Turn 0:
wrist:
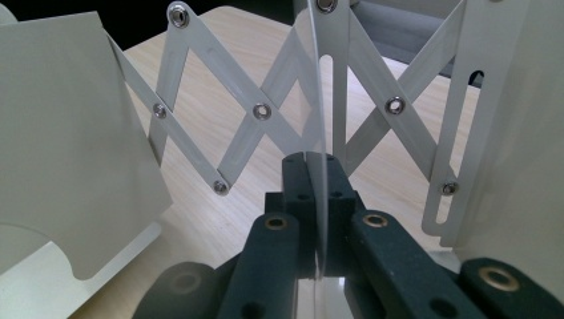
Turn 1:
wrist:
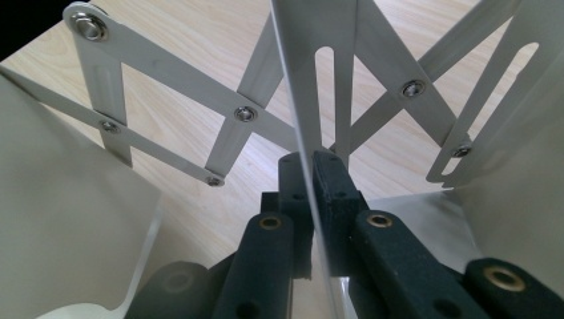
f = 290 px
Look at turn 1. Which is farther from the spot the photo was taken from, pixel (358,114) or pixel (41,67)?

Pixel (41,67)

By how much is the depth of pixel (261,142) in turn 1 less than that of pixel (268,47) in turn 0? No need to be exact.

168 mm

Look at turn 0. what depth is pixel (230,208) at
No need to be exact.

~260 mm

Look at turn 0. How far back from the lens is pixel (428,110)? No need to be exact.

~321 mm

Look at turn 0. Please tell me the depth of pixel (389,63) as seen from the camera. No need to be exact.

~387 mm

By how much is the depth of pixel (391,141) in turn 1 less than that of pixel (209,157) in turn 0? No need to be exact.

46 mm

